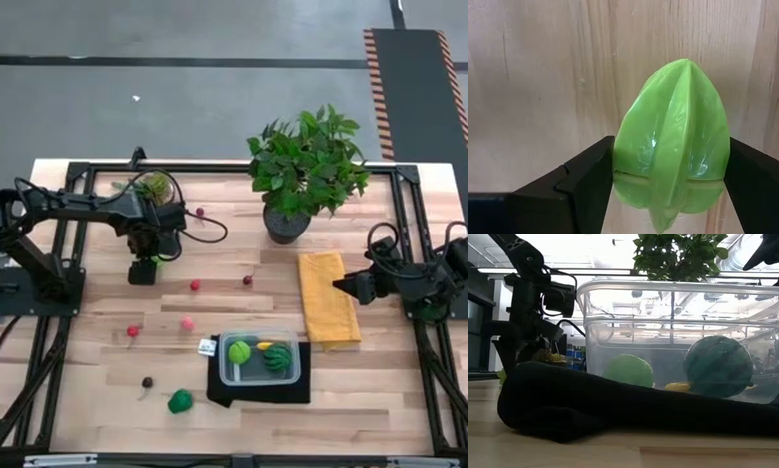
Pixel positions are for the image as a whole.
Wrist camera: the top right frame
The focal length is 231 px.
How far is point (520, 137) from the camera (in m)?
0.126
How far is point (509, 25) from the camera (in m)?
0.105
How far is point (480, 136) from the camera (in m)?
0.125
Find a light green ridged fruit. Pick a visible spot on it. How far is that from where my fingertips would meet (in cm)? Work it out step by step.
Where the fingertips would meet: at (672, 148), depth ≈ 11.0 cm
Light green ridged fruit: at (671, 138), depth ≈ 8.5 cm
Forward = object depth − fingertip depth = 8.5 − 11.0 = -2.5 cm
Right of the fingertips ≈ -0.3 cm
Down from the fingertips ≈ -0.8 cm
Total distance = √(forward² + right² + down²) = √((-2.5)² + (-0.3)² + (-0.8)²) = 2.6 cm
